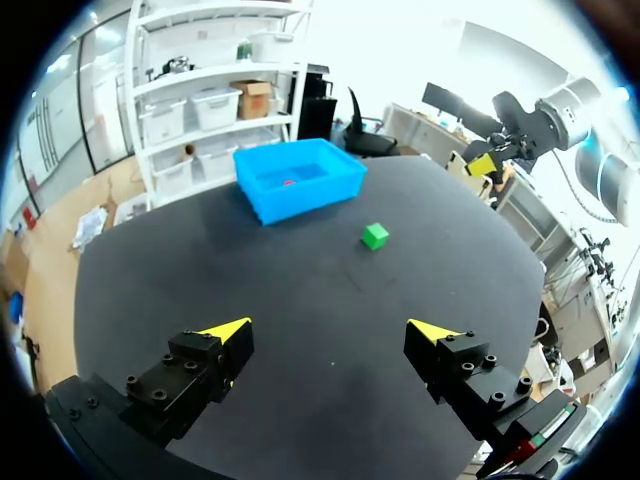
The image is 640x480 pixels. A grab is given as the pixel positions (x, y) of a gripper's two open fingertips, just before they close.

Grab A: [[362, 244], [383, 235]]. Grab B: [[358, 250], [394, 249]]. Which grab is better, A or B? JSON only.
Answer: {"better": "A", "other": "slips"}

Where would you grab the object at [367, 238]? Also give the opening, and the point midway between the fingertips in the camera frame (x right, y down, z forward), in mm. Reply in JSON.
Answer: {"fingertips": [[363, 246], [390, 243]], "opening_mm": 55, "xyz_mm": [83, 0, 359]}

